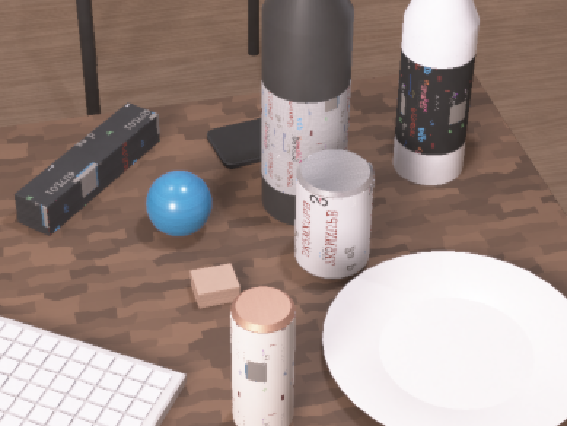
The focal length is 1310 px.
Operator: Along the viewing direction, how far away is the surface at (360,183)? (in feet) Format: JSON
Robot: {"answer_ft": 4.0}
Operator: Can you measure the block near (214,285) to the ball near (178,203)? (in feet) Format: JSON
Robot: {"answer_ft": 0.3}
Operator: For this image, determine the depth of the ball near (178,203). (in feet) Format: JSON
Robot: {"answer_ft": 4.2}
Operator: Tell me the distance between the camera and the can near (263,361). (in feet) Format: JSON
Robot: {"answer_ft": 3.5}
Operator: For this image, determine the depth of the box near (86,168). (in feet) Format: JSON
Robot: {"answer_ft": 4.5}
